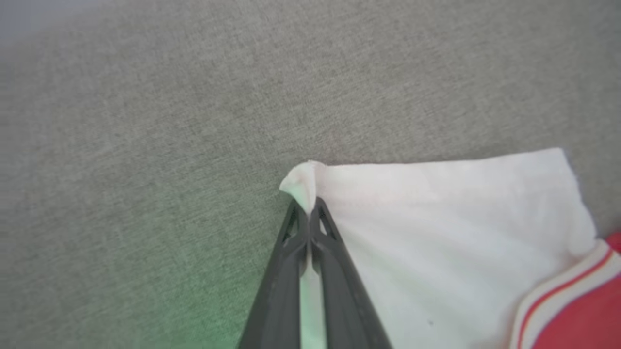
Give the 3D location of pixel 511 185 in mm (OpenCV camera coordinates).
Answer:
(101, 10, 115)

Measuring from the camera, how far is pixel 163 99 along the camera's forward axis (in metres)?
0.116

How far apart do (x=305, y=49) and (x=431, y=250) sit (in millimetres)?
118

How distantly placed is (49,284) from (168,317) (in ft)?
0.190

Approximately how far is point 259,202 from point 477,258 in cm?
10.6

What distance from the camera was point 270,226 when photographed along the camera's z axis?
0.109m

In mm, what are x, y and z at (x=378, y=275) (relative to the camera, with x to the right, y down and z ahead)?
(31, 50, 107)

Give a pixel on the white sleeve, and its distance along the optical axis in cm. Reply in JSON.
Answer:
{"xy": [437, 228], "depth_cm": 11.0}

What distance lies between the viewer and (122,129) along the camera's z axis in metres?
0.113

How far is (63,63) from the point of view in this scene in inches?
4.63

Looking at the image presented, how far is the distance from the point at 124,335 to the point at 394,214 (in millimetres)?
132

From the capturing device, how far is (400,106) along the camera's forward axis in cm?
12.4

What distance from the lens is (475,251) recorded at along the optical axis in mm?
110

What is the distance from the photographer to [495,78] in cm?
13.3

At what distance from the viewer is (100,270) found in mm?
102
